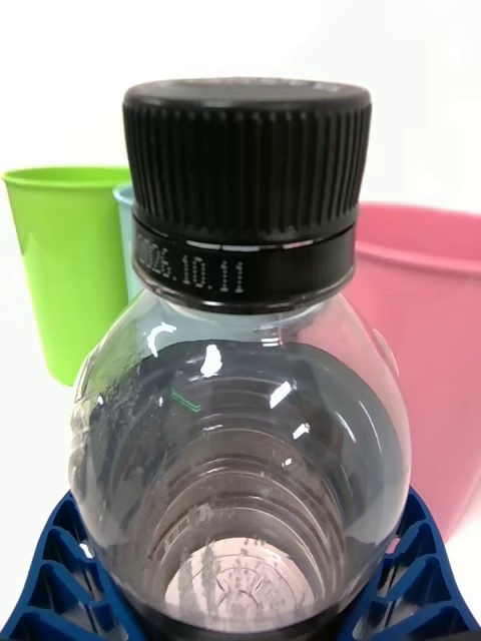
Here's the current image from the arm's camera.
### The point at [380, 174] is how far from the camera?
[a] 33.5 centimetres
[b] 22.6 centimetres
a

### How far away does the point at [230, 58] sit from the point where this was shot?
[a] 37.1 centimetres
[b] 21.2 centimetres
a

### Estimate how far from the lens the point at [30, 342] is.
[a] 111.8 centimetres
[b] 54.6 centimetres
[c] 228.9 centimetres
b

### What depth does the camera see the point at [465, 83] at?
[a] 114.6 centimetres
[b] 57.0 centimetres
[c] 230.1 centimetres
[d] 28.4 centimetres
d

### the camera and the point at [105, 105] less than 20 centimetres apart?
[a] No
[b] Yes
a

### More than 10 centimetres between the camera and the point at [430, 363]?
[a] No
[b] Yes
b

